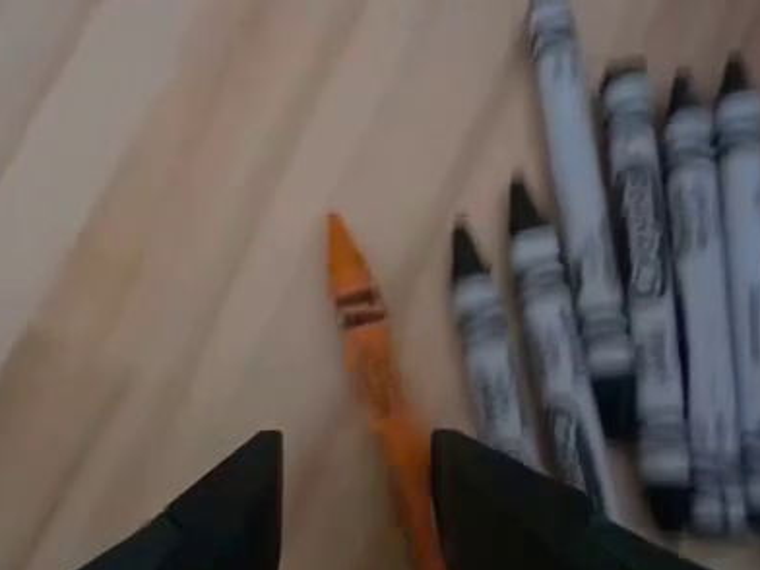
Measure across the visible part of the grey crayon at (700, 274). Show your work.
Physical span: about 8.7 cm
Edges: (686, 76), (719, 534)
Span in pixels = sqrt((719 - 686)^2 + (534 - 76)^2) = 459 px
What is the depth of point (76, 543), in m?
0.117
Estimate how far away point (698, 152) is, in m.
0.117
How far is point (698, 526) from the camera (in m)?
0.107
